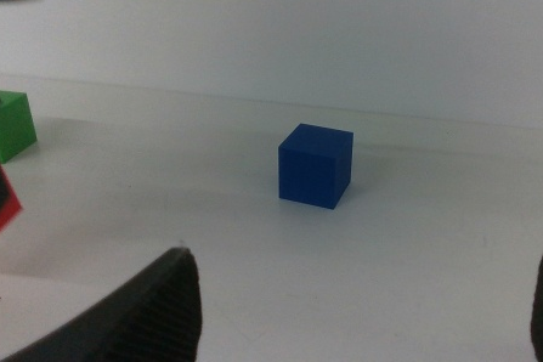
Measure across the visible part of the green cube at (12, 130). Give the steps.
Real size ≈ 6.3 cm
Opposite edges: (2, 89), (18, 153)
Apparent size = √((18 − 2)² + (153 − 89)²) = 66 px
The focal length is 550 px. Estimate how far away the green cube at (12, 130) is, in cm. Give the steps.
Distance from the camera = focal length × real size ÷ apparent size = 550 × 6.3 ÷ 66 = 52.5 cm
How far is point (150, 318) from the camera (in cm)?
9.2
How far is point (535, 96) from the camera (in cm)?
60.7
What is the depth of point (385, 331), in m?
0.34
